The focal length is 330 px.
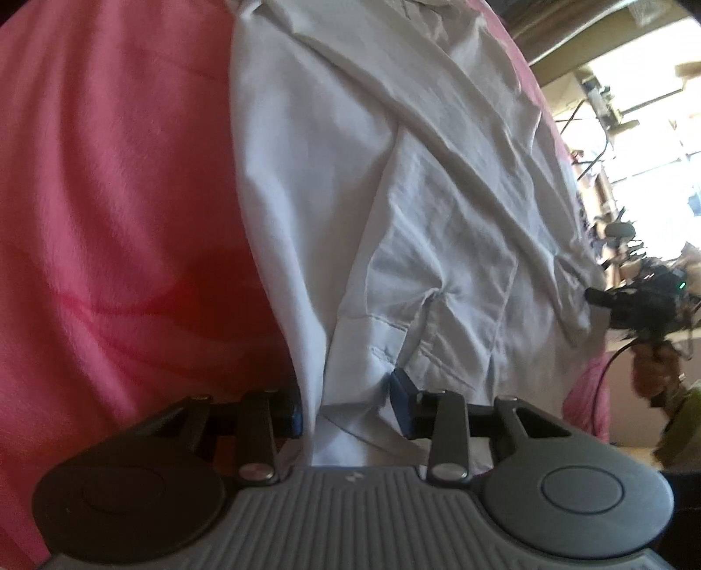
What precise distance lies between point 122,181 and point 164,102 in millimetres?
49

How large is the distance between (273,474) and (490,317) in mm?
186

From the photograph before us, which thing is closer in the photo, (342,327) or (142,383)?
(142,383)

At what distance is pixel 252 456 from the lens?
0.212 feet

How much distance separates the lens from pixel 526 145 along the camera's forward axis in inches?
11.62

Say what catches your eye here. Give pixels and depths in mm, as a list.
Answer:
- white shirt [373,196]: 168 mm

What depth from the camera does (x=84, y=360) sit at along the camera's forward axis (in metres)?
0.09

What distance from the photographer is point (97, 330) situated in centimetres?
9.9

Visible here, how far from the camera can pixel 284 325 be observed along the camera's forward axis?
0.403 ft

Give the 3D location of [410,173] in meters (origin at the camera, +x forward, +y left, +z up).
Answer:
(0.182, -0.035, 0.075)

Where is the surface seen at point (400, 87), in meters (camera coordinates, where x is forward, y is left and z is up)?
(0.194, -0.034, 0.150)

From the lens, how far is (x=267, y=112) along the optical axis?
13.9cm

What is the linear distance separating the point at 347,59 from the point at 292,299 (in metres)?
0.16

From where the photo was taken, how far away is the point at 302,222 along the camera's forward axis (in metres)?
0.15

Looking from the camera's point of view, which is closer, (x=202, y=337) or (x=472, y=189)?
(x=202, y=337)

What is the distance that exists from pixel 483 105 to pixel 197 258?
28.1 centimetres

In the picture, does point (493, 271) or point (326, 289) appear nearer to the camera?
point (326, 289)

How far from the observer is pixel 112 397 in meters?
0.10
